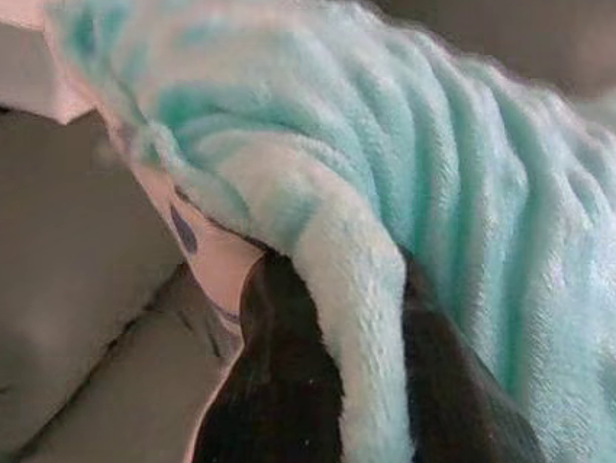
Is the spot at 103,333 nearer to the camera than the spot at 229,115, or the other way round? the spot at 229,115
Estimate depth: the spot at 413,341. Measure in mm. 65 mm
Straight-line distance, the spot at 245,366 to the spot at 229,115, in mm? 53 mm
Need to know if the spot at 228,51 is further from the camera than the spot at 245,366. Answer yes or no. yes
Camera distance of the spot at 386,298, in mm? 67 mm
what's the real distance the spot at 339,180 to the spot at 103,333
Measure in mm. 510 mm
Let me check the distance from the spot at 386,298 to the spot at 228,51. Measure in mm. 63 mm
